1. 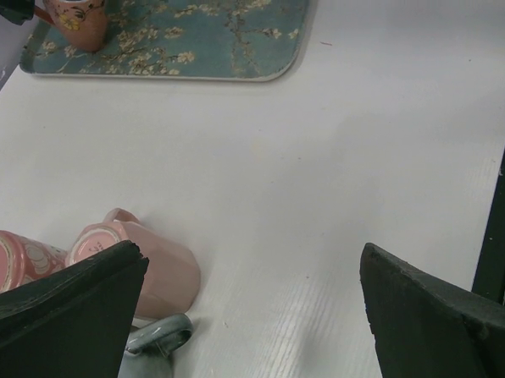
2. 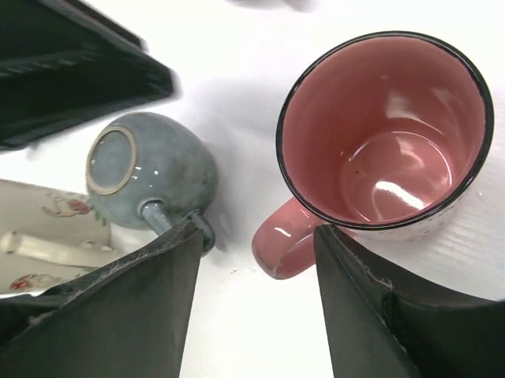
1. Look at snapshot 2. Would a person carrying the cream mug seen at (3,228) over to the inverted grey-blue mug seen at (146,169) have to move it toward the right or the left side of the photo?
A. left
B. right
B. right
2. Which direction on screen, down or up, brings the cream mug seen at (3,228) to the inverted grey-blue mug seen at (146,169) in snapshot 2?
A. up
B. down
A. up
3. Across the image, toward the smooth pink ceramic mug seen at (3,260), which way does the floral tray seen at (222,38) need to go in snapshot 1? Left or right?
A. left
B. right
A. left
